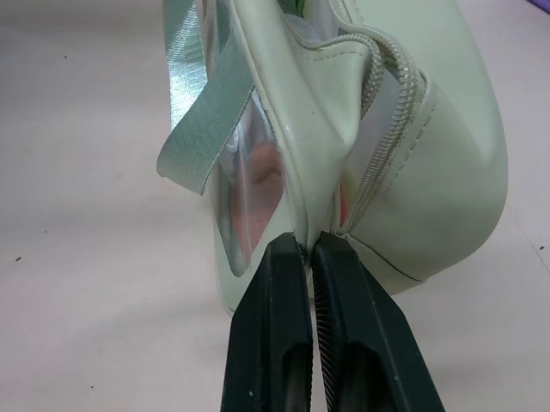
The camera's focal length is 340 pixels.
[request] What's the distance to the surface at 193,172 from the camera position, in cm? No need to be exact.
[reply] Around 14 cm.
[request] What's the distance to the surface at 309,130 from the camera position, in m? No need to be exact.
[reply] Around 0.08 m.
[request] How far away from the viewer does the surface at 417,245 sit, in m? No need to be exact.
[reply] Around 0.11 m.
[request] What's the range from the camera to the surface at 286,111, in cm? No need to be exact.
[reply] Around 8 cm.
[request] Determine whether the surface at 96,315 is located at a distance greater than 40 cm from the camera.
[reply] No.
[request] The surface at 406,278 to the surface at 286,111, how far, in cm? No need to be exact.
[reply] Around 8 cm.
